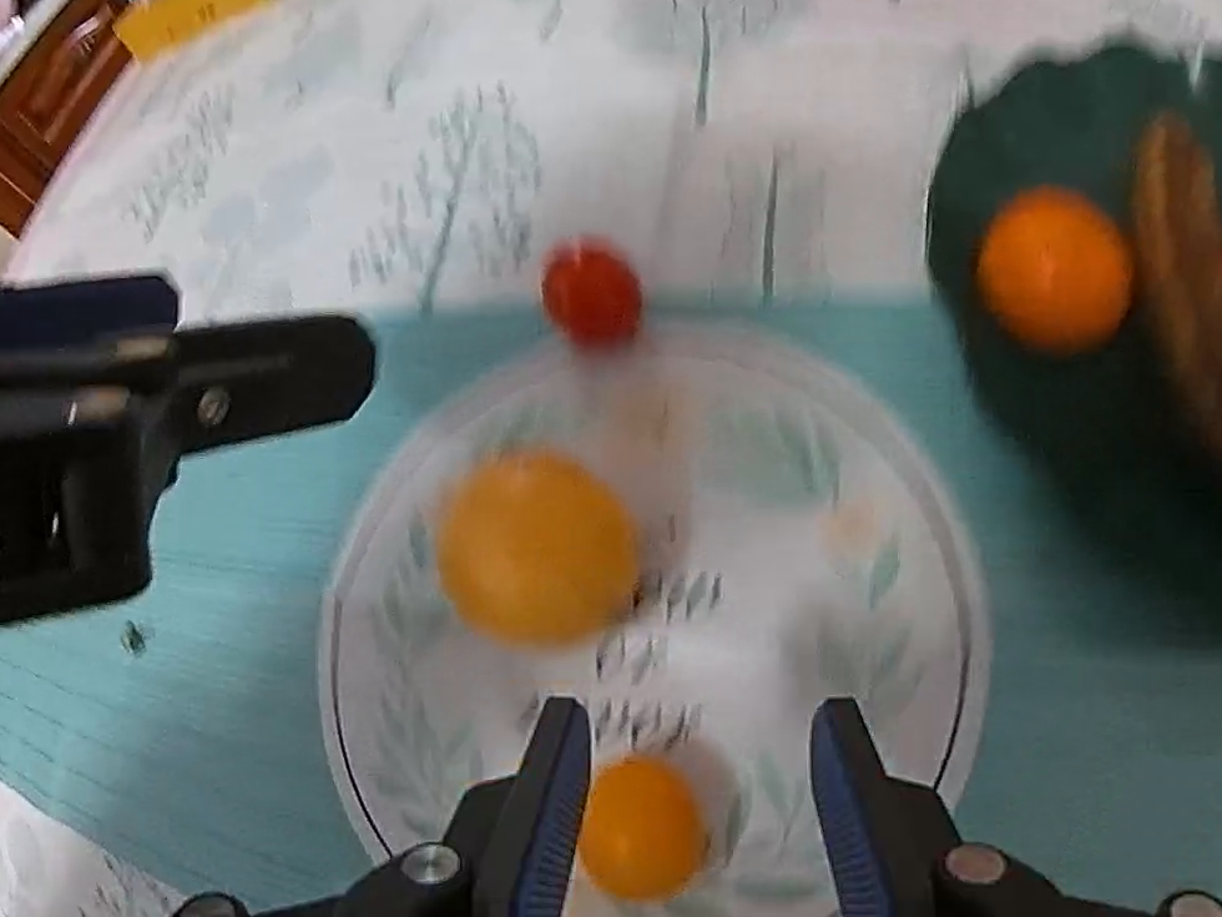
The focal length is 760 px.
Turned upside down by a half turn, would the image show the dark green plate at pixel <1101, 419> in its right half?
no
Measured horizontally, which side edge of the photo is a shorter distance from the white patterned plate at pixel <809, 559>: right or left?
right
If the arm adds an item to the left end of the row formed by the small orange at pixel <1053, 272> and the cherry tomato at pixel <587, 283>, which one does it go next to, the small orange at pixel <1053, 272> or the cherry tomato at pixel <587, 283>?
the cherry tomato
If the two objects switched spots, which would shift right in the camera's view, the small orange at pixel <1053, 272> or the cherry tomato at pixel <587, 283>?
the cherry tomato
